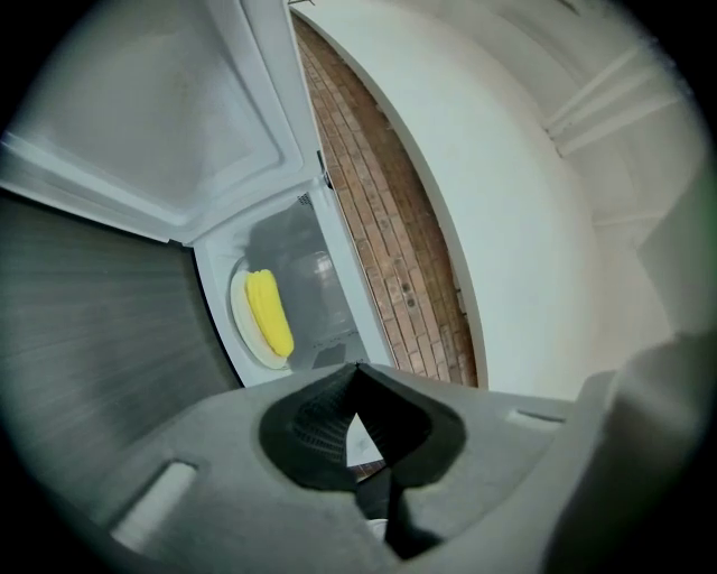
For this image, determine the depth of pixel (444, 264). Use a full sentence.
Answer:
The range from the camera to pixel (444, 264) is 702 mm.
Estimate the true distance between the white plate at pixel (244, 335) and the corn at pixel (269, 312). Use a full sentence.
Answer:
The straight-line distance between the white plate at pixel (244, 335) and the corn at pixel (269, 312) is 55 mm.
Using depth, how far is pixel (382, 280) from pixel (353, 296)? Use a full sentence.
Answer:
Pixel (382, 280) and pixel (353, 296) sit about 497 mm from each other.
